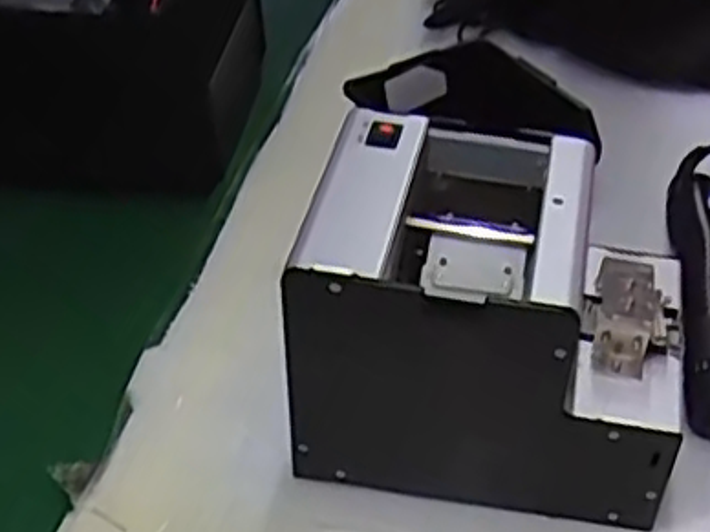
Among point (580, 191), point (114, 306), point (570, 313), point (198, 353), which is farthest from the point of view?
point (114, 306)

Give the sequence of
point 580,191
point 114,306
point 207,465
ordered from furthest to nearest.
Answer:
point 114,306 > point 207,465 > point 580,191

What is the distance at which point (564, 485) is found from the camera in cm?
48.1

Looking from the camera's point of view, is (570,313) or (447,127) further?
(447,127)

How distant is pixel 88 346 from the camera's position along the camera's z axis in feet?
2.240

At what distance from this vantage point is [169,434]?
1.781 ft

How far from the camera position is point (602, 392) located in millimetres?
466

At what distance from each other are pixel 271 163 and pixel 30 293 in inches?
6.74

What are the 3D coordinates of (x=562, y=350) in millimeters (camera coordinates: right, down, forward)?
(86, 35, 424)

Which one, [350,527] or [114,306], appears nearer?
[350,527]

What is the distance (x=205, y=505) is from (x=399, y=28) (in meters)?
0.477

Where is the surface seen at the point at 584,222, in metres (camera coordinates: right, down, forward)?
(0.102, -0.020, 0.456)

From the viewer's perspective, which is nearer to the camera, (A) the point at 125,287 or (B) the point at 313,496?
(B) the point at 313,496

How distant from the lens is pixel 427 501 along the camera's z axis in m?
0.507

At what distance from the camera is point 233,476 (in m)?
0.525

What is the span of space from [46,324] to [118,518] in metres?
0.212

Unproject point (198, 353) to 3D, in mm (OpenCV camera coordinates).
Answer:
(-85, 49, 586)

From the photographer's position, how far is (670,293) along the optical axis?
49.9 centimetres

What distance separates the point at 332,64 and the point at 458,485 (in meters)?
0.397

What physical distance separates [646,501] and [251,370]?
22.3cm

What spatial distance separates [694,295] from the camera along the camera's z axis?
0.559m

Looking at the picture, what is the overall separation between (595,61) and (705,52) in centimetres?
9.1

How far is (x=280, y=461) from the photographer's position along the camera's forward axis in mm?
523
